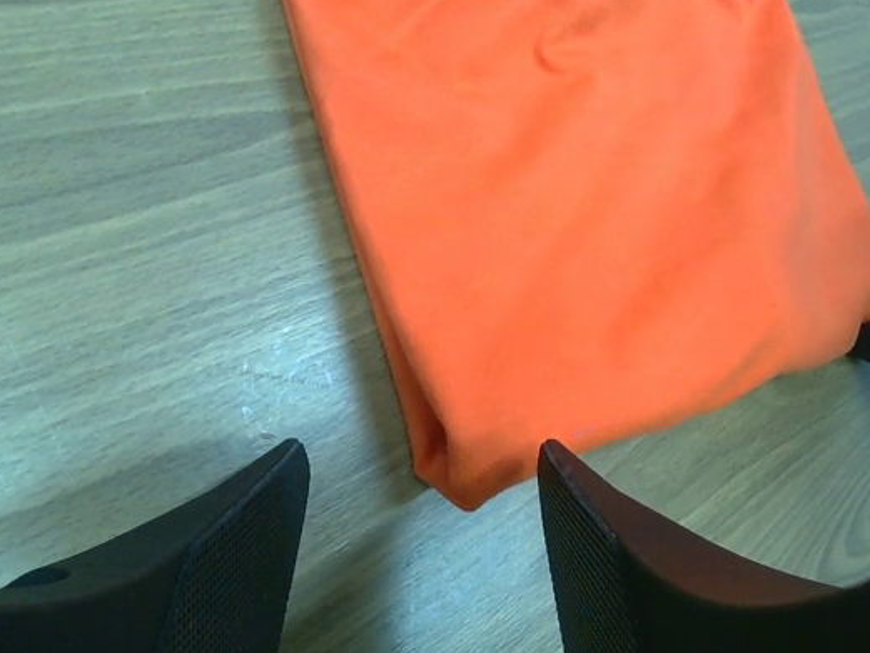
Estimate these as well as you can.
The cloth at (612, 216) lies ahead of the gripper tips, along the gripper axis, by 3.3 inches.
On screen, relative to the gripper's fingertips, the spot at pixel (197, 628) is lower.
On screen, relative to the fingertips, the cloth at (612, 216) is higher.
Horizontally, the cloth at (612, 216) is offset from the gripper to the right.
